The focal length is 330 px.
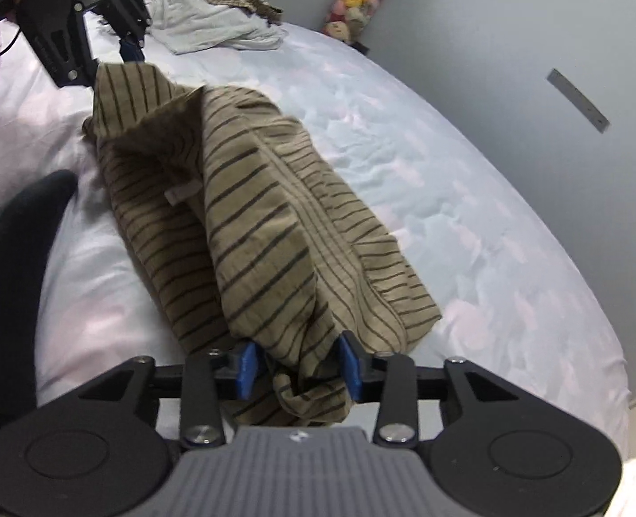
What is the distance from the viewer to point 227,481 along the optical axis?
4.3 centimetres

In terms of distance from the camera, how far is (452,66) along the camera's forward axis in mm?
1408

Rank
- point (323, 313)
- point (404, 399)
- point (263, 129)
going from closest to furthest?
point (404, 399), point (323, 313), point (263, 129)

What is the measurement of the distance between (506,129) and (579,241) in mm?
652

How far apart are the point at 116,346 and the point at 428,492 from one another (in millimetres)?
189

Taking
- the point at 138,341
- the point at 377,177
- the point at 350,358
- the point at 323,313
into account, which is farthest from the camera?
the point at 377,177

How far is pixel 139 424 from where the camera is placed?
5.3 cm

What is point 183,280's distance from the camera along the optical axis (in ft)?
0.56

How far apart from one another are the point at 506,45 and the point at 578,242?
1.03 metres

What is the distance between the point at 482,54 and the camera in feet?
4.24

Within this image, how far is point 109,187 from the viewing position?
0.21 m

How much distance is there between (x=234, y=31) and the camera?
509 mm

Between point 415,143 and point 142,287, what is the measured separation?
23.63 inches

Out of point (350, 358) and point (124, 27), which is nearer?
point (350, 358)

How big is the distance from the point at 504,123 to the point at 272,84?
1.35 m

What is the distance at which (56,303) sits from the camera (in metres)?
0.16

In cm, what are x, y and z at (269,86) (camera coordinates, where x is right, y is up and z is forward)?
(-7.8, 28.7, 49.3)

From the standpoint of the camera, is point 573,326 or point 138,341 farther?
point 573,326

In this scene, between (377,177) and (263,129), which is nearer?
(263,129)

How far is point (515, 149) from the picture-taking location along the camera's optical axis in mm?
1337

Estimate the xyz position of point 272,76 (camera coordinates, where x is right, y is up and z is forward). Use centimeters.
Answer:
(-7.9, 33.1, 53.0)

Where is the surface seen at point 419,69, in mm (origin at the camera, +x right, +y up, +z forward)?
(569, 1034, 1540)

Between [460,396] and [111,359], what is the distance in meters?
0.18
